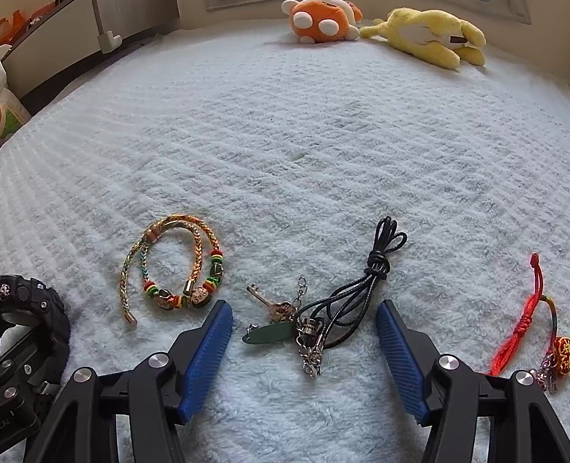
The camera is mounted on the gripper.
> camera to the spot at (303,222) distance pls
The camera is 14.5cm from the spot at (303,222).
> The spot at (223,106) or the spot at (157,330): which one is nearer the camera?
That would be the spot at (157,330).
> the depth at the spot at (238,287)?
Close to 12.2cm.
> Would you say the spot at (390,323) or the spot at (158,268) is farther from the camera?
the spot at (158,268)
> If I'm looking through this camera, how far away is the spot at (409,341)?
About 8.1cm from the camera.
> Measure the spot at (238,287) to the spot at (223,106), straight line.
Around 19.2cm.
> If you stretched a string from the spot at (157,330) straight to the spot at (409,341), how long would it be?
The distance is about 10.4cm.
